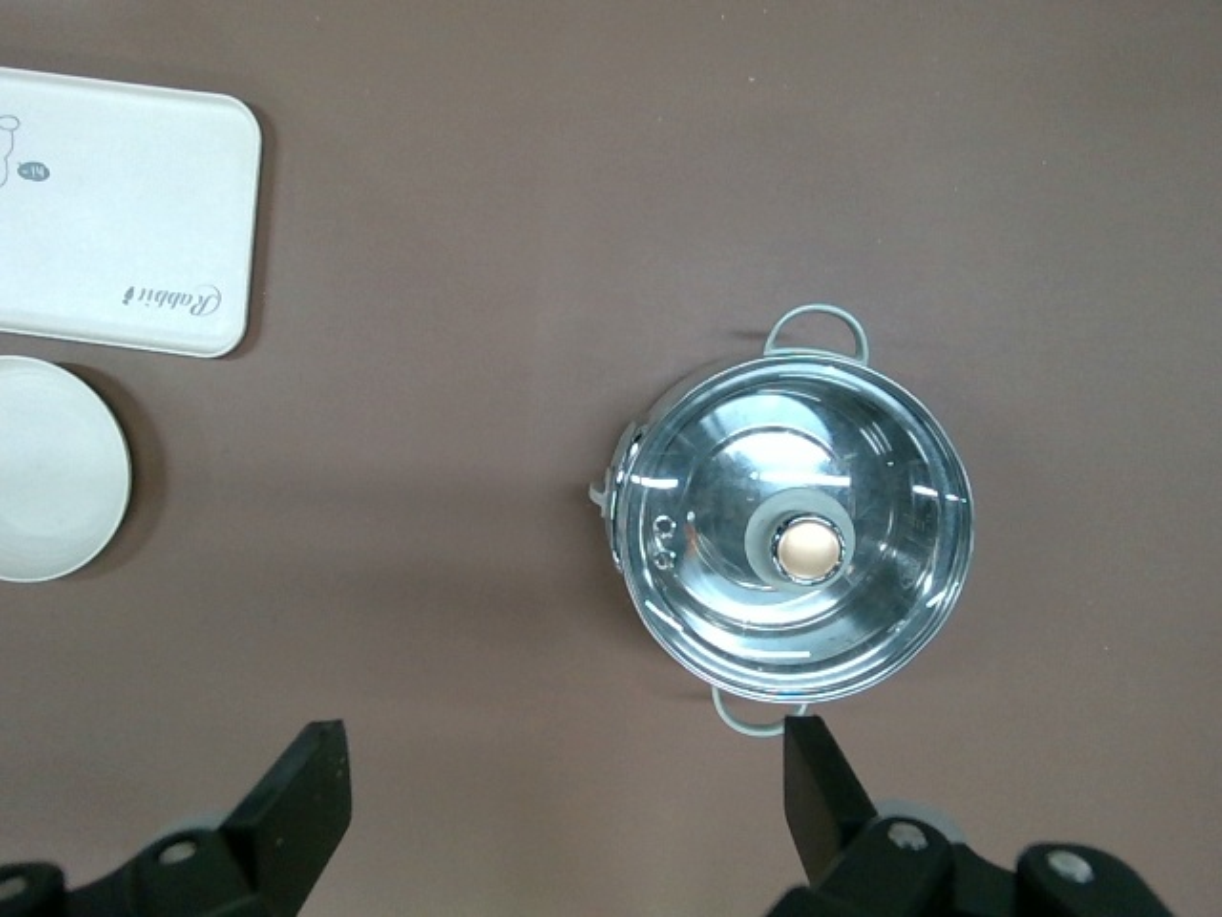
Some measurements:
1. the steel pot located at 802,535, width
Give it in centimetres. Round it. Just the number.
24
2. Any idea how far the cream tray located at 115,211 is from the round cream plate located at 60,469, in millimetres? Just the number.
234
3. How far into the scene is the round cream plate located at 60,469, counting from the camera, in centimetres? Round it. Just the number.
65
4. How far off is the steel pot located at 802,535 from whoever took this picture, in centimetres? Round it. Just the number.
45
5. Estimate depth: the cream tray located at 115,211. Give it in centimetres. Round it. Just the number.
63
